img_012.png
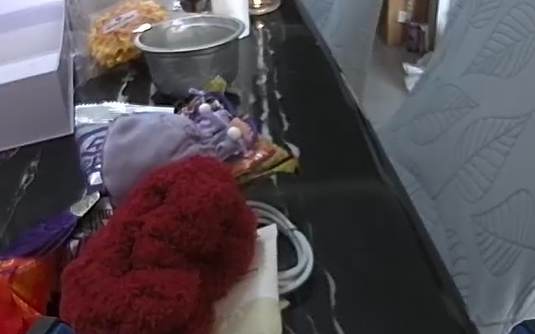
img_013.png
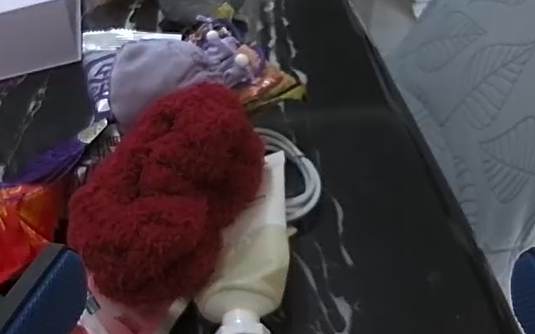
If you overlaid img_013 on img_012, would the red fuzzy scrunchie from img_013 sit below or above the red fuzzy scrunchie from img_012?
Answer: Above
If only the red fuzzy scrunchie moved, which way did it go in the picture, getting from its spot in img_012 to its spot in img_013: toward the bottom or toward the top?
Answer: Toward the top
